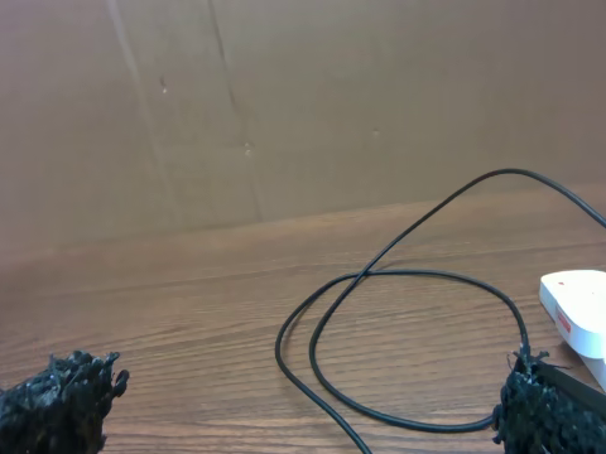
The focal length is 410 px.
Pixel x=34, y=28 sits 588mm from the camera.
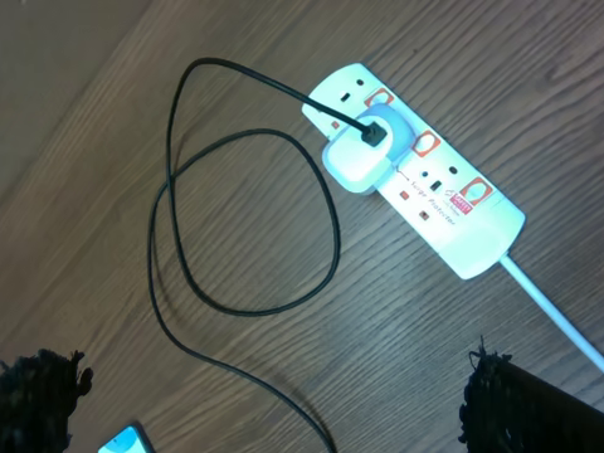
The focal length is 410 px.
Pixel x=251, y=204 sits 415mm from the camera.
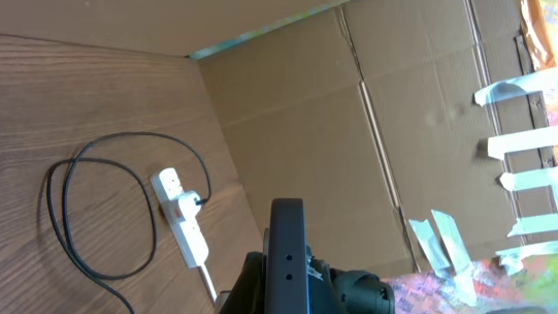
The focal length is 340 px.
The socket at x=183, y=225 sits 671mm from the camera.
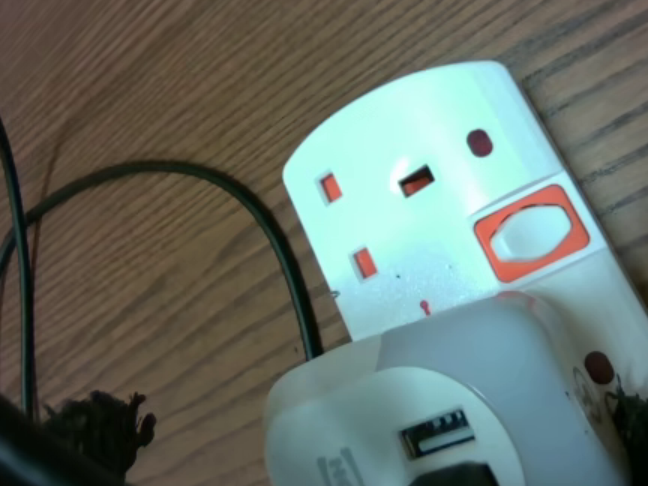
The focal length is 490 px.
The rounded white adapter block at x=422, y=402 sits 80mm from the camera.
